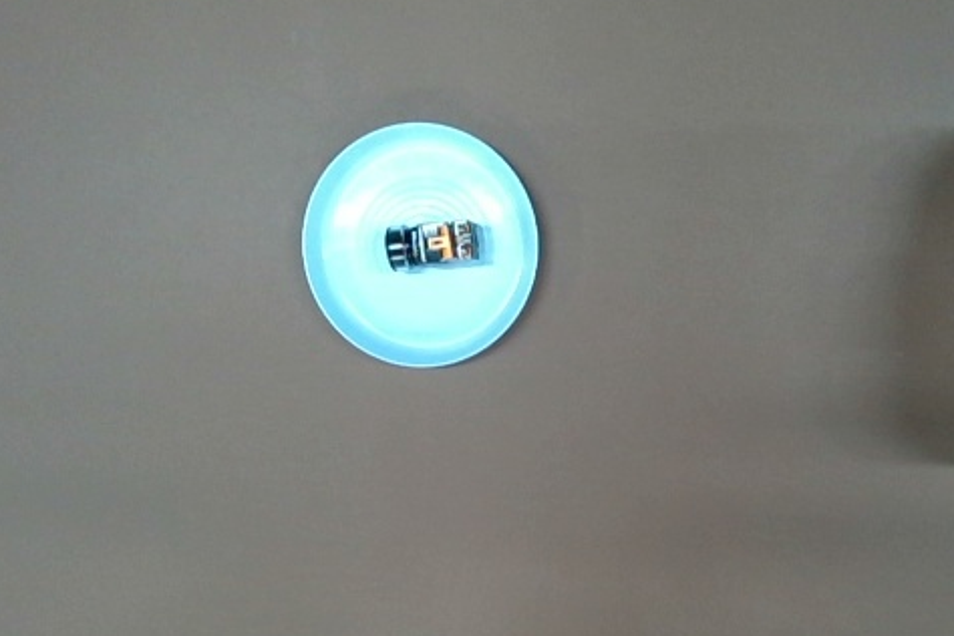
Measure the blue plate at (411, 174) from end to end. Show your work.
Physical size ≈ 18.5 cm
Endpoints: (419, 123), (419, 367)
Size in the image = 367 - 123 = 244 px
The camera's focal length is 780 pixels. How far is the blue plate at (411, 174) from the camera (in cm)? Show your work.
Depth = focal length * physical size / size in the image = 780 * 18.5 / 244 = 59.1 cm
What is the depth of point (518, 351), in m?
0.63
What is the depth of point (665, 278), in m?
0.61
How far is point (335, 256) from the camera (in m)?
0.62
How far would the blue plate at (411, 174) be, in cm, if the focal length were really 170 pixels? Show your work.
Depth = focal length * physical size / size in the image = 170 * 18.5 / 244 = 12.9 cm
